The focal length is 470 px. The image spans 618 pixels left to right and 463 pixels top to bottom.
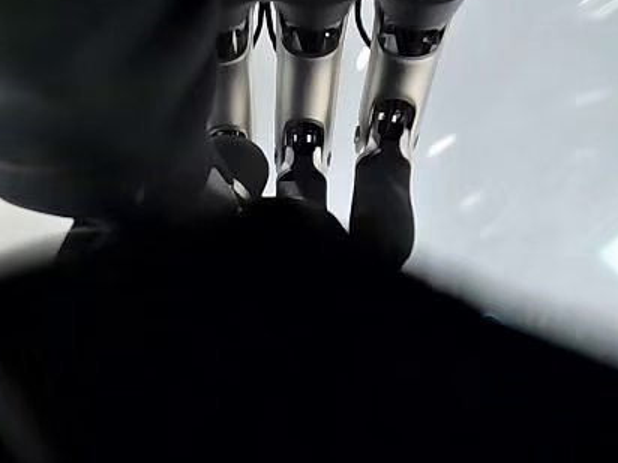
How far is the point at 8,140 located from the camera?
0.057 meters

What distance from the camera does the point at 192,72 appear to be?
65mm

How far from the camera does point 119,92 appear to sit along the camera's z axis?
2.48 inches

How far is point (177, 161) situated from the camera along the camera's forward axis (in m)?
0.070

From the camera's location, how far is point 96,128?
62 mm

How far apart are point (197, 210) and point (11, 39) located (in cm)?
3.4

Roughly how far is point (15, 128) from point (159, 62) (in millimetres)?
20

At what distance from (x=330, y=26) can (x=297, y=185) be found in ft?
0.172

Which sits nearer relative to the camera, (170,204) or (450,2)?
(170,204)

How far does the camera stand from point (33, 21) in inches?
2.44

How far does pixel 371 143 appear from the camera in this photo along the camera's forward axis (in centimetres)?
12.9

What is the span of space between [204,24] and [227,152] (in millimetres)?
71

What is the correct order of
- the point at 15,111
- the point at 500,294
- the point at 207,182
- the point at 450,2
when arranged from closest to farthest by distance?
the point at 15,111 < the point at 207,182 < the point at 450,2 < the point at 500,294

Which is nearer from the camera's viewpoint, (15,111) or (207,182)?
(15,111)

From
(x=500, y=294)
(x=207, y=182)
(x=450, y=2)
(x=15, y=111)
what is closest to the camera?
(x=15, y=111)

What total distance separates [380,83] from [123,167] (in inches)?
3.03

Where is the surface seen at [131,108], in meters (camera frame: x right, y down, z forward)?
(-0.024, -0.017, 0.063)

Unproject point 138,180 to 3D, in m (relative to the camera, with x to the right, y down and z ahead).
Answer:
(-0.025, -0.008, 0.068)

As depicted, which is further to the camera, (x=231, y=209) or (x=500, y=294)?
(x=500, y=294)

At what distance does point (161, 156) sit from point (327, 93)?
8.8 centimetres

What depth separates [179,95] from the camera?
2.54 inches

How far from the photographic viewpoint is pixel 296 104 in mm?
146

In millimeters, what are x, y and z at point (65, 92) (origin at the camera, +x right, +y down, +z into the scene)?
(-33, -19, 63)
